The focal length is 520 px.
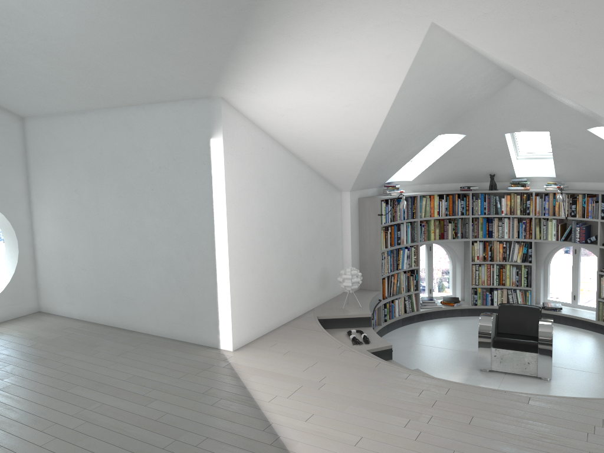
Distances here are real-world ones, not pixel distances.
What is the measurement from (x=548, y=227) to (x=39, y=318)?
24.4ft

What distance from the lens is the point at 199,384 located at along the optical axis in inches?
184

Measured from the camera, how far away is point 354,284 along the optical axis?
681 cm

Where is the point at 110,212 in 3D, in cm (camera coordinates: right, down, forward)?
(-228, 1, 620)

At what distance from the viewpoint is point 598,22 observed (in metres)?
3.20

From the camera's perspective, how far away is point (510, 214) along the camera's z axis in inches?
328

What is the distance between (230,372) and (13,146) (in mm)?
4303

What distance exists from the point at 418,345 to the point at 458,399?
10.3 ft

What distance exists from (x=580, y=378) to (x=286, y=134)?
445 cm

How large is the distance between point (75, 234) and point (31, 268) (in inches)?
40.7

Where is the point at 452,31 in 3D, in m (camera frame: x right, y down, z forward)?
(1.02, -1.21, 3.54)

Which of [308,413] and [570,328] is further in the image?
[570,328]

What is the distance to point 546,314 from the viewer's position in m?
8.16

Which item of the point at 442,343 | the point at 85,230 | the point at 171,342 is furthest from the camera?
the point at 442,343

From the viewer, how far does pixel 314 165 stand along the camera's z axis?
6641 mm

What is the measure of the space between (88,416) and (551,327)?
5.00 meters

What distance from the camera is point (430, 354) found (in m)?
7.01

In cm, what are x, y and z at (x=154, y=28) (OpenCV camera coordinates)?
(-117, -146, 417)

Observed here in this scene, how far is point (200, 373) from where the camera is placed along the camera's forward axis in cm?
493

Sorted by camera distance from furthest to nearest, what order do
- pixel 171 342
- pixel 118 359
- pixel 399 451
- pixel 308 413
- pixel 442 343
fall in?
pixel 442 343 → pixel 171 342 → pixel 118 359 → pixel 308 413 → pixel 399 451

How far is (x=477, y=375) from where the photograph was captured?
6.31 m

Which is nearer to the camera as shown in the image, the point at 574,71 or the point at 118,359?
the point at 574,71

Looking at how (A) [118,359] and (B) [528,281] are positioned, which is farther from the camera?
(B) [528,281]
